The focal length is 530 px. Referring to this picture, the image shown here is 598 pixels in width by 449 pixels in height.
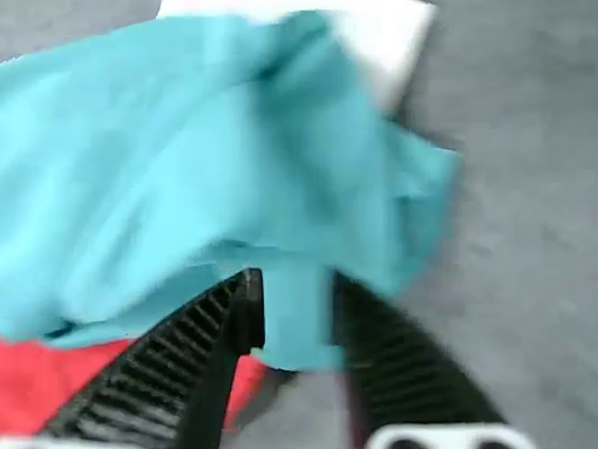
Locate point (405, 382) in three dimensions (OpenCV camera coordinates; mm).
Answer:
(18, 26, 91)

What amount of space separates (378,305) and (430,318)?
0.151 m

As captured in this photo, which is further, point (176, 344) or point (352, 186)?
point (352, 186)

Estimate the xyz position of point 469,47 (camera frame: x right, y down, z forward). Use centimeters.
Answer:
(7.9, -8.2, 24.7)

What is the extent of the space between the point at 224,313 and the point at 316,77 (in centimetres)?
13.5

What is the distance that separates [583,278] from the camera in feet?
0.791

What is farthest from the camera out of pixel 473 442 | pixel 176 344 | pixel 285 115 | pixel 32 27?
pixel 32 27

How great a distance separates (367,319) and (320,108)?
5.15 inches

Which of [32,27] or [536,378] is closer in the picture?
[536,378]

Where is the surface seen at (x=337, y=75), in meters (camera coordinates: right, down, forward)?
(0.016, -0.063, 0.225)

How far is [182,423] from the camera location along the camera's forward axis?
83 mm

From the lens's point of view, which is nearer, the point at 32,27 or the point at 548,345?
the point at 548,345

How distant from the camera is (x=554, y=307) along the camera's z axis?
245mm

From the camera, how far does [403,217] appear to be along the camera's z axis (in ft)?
0.752

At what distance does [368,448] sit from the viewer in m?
0.076

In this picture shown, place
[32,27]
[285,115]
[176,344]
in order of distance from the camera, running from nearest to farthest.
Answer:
[176,344], [285,115], [32,27]

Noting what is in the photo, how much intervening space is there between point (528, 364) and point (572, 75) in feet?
0.427

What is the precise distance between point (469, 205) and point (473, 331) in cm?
5.9

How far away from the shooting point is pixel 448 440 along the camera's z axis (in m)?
0.076

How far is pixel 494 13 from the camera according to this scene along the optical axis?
0.243m

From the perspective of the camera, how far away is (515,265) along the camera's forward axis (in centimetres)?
24.8

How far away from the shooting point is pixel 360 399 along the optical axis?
0.088 m

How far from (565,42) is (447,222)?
94mm
